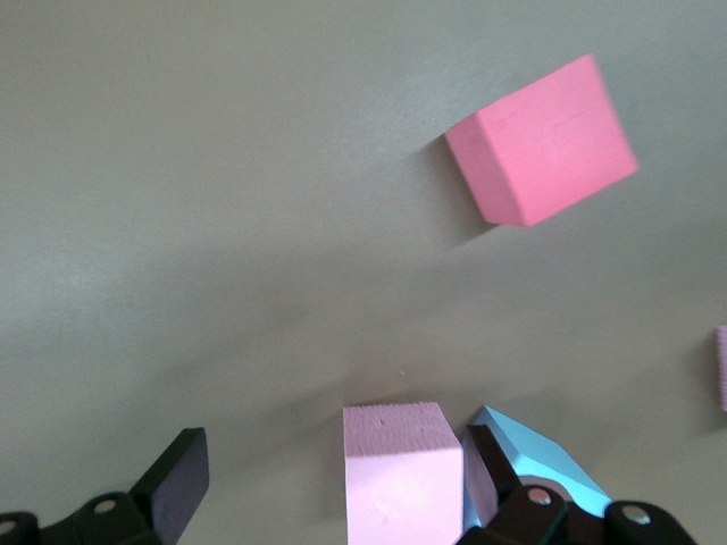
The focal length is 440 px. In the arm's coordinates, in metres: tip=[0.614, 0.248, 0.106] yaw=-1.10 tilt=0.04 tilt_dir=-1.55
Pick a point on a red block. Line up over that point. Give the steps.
Red block: pixel (539, 142)
Spot straight below the gripper: (341, 348)
Offset right in the picture ≈ 0.095 m
Offset up in the picture ≈ 0.113 m
Picture right, in the arm's axes = (cos(yaw), sin(yaw)) = (cos(-1.10), sin(-1.10)) = (0.454, -0.891)
Picture up, in the arm's axes = (-sin(yaw), cos(yaw)) = (0.891, 0.454)
Move = offset right × picture right + offset up × picture up = 0.095 × (0.454, -0.891) + 0.113 × (0.891, 0.454) = (0.144, -0.033) m
Target = tip + move = (0.614, 0.248) + (0.144, -0.033) = (0.758, 0.215) m
Length of the move = √(0.144² + (-0.033)²) = 0.148 m
Lined up already (within 0.02 m)? 0.148 ≥ 0.02, so no
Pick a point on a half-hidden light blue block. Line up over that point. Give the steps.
Half-hidden light blue block: pixel (534, 461)
Spot straight below the gripper: (341, 348)
Offset right in the picture ≈ 0.103 m
Offset up in the picture ≈ -0.050 m
Picture right, in the arm's axes = (cos(yaw), sin(yaw)) = (cos(-1.10), sin(-1.10)) = (0.454, -0.891)
Picture up, in the arm's axes = (-sin(yaw), cos(yaw)) = (0.891, 0.454)
Move = offset right × picture right + offset up × picture up = 0.103 × (0.454, -0.891) + (-0.050) × (0.891, 0.454) = (0.002, -0.114) m
Target = tip + move = (0.614, 0.248) + (0.002, -0.114) = (0.616, 0.134) m
Length of the move = √(0.002² + (-0.114)²) = 0.114 m
Lined up already (within 0.02 m)? 0.114 ≥ 0.02, so no
